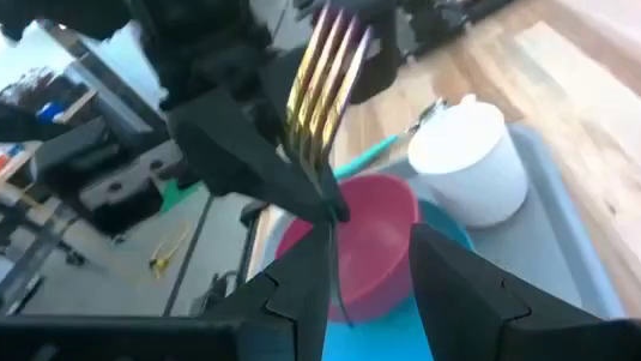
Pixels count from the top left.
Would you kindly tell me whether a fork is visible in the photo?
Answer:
Yes, a fork is visible near the gripper.
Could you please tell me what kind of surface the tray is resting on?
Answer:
The tray is resting on a light-coloured wooden surface.
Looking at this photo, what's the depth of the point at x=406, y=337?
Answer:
Somewhere near 33.3 cm.
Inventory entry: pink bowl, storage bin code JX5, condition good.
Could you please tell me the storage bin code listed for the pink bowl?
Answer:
JX5
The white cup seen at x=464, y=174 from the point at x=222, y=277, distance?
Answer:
approx 35.8 cm
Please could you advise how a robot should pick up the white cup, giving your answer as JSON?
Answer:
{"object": "white cup", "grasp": "grip the sides or rim gently", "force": "light to moderate", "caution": "keep it upright in case it holds anything, and avoid knocking nearby items"}
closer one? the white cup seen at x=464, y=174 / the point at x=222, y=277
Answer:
The white cup seen at x=464, y=174 sits closer.
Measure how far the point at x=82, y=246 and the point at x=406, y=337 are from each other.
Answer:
About 393.2 cm, straight-line.
